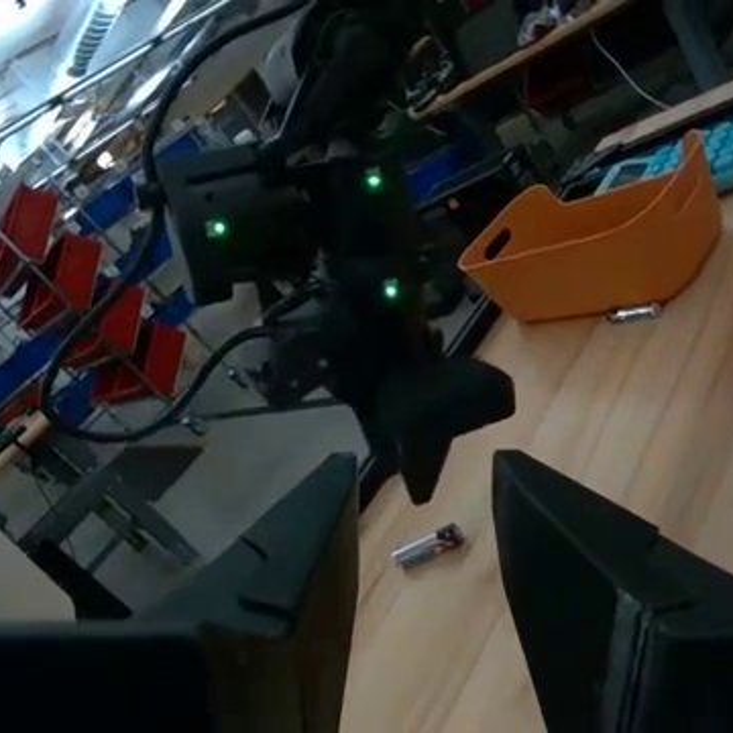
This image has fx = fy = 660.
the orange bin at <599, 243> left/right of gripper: Right
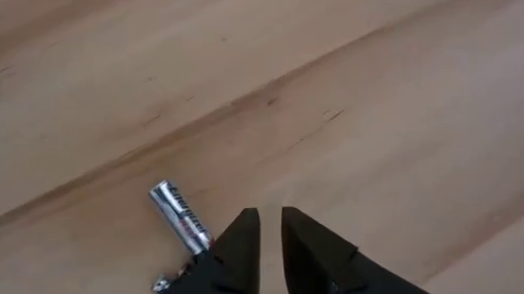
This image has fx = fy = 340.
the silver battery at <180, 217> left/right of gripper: Left
